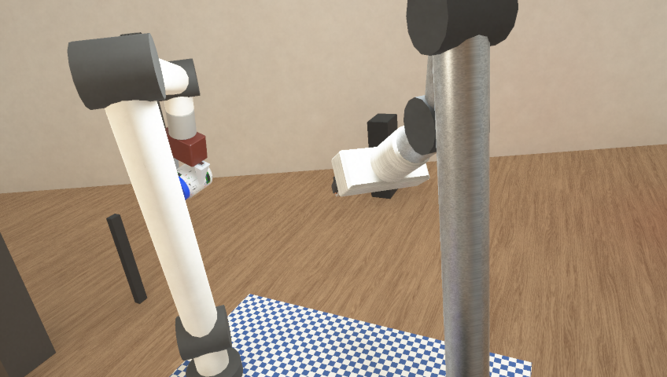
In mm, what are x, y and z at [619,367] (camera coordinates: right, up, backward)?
(1038, -650, -1578)

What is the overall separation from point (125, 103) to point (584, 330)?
1.893 m

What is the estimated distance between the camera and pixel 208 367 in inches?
30.94

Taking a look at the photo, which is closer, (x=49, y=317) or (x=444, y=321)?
(x=444, y=321)

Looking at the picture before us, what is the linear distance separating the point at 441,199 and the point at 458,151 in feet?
0.179

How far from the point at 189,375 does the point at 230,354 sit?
3.15 inches

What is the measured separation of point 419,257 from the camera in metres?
2.334

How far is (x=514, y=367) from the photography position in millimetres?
794

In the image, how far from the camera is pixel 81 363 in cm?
184.3

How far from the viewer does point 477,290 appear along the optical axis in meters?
0.441

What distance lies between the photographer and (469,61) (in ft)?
1.197

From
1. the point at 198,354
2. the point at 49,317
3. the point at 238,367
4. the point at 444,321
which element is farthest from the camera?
the point at 49,317

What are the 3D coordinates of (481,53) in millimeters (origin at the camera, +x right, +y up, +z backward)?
(125, 114, -366)

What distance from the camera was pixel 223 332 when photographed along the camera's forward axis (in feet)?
2.494

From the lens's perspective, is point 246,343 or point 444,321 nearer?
point 444,321

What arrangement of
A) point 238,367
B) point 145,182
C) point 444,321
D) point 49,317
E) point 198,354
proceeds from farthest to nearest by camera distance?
point 49,317 > point 238,367 > point 198,354 > point 145,182 > point 444,321

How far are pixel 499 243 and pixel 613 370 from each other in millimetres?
900

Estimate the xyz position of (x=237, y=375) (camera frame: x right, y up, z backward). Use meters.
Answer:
(-0.179, -0.347, -0.808)

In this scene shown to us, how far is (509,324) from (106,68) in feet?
5.934

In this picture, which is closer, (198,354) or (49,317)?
(198,354)

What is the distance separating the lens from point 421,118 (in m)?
0.459

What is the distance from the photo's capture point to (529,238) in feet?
7.887

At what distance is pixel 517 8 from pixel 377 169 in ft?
0.894
